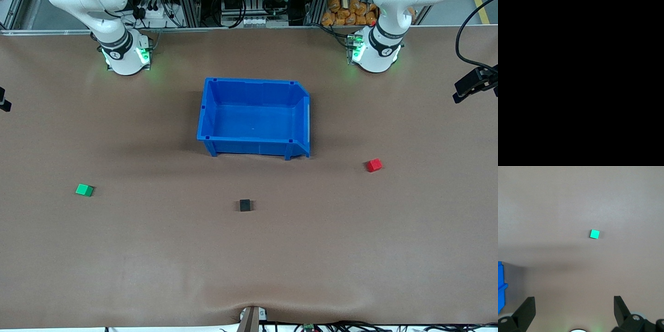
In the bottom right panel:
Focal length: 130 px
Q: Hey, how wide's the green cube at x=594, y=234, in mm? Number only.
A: 39
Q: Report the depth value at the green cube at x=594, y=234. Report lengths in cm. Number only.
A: 60.6
